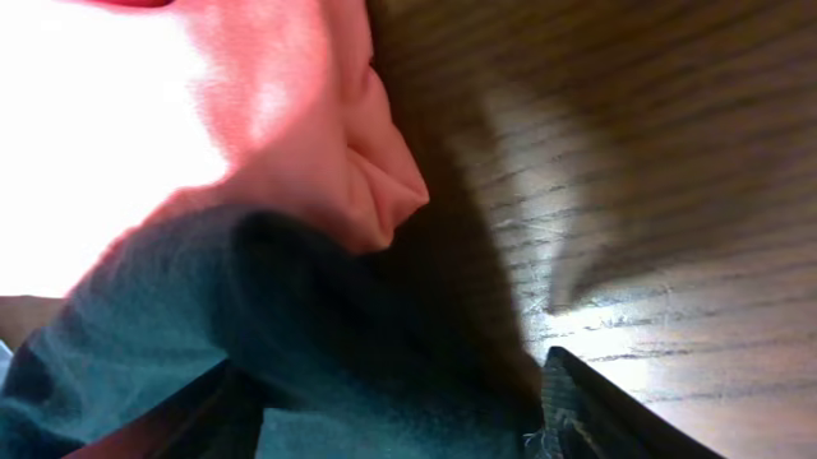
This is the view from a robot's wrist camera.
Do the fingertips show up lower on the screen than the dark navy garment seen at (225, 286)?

yes

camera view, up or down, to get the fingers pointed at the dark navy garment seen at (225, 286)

up

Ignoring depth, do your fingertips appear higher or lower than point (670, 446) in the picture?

higher

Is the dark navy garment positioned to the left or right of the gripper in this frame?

left

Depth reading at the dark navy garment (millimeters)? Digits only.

81

